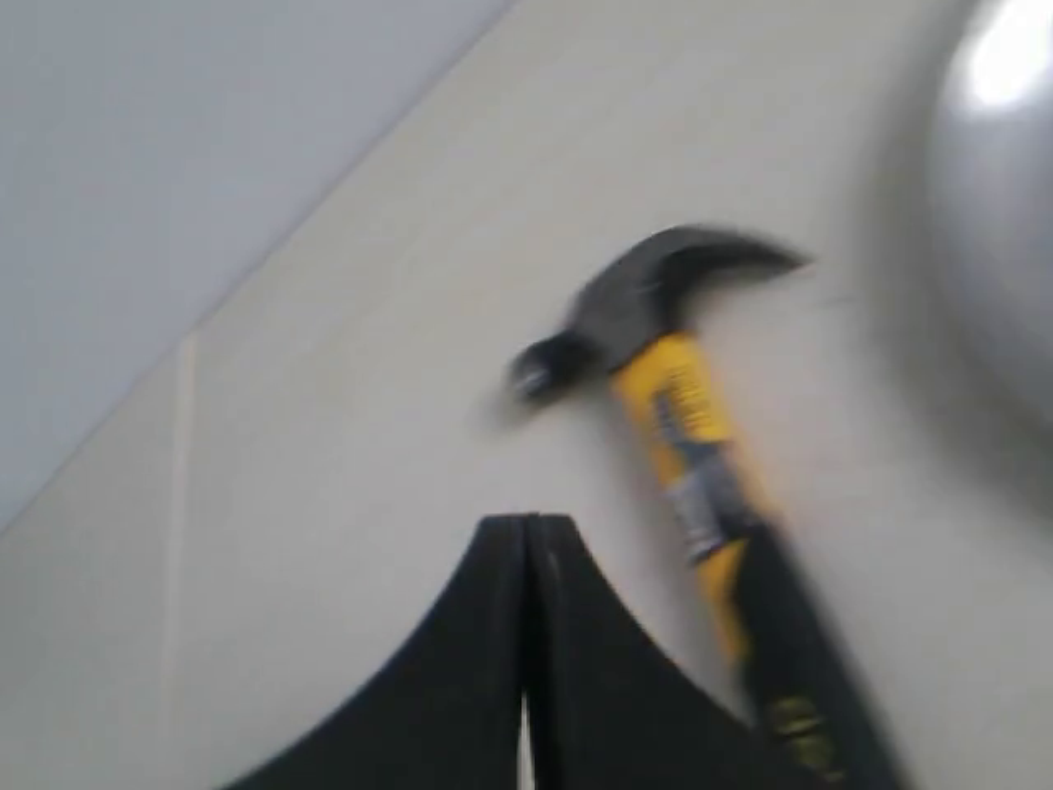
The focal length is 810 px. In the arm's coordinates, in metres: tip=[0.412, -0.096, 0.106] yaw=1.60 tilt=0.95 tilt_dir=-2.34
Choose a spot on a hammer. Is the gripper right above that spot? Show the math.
Hammer: at (622, 333)
Spot straight below the gripper: (891, 577)
Offset right in the picture ≈ -0.071 m
Offset up in the picture ≈ 0.078 m
Picture right, in the arm's axes = (cos(yaw), sin(yaw)) = (cos(1.60), sin(1.60)) = (-0.029, 1.000)
Picture up, in the arm's axes = (-sin(yaw), cos(yaw)) = (-1.000, -0.029)
Move = offset right · picture right + offset up · picture up = -0.071 · (-0.029, 1.000) + 0.078 · (-1.000, -0.029) = (-0.076, -0.073) m
Target = tip + move = (0.412, -0.096) + (-0.076, -0.073) = (0.336, -0.169) m
Distance to move = √((-0.076)² + (-0.073)²) = 0.105 m
Lined up (within 0.02 m)? 0.105 ≥ 0.02, so no
